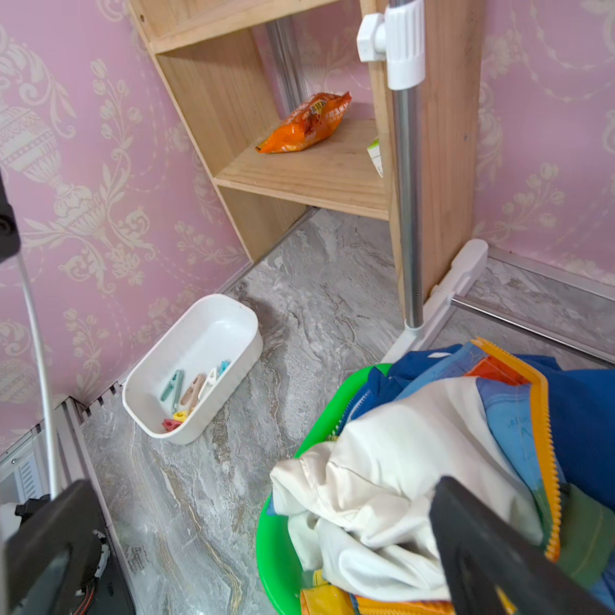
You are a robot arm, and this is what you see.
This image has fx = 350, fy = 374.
[request] Give the along-axis distance from the fingertip plane to the green basket at (280, 569). Report lengths in inches.
[reply] The green basket at (280, 569): 5.1 inches.
[request] Which way should I jog the tool to line it up with the green basket at (280, 569), left or right?
[reply] Pretty sure it's right.
